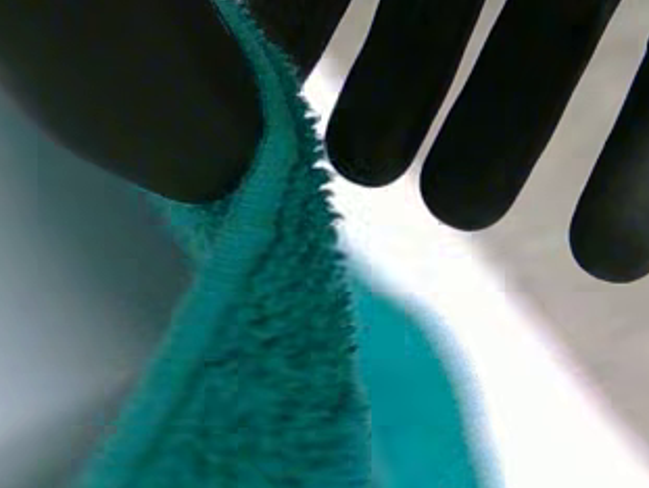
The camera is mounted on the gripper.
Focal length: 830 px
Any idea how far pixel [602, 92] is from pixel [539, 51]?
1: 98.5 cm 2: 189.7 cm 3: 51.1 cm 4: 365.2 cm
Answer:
3
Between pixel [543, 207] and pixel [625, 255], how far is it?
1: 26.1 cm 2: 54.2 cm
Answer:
2
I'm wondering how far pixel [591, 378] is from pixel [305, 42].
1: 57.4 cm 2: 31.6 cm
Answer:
1
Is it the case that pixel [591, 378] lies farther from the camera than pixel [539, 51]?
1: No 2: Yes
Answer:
2
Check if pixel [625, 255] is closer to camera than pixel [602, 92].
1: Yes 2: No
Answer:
1
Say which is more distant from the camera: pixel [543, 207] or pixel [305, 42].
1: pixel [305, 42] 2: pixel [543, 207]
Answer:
2
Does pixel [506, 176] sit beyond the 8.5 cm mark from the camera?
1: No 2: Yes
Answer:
2
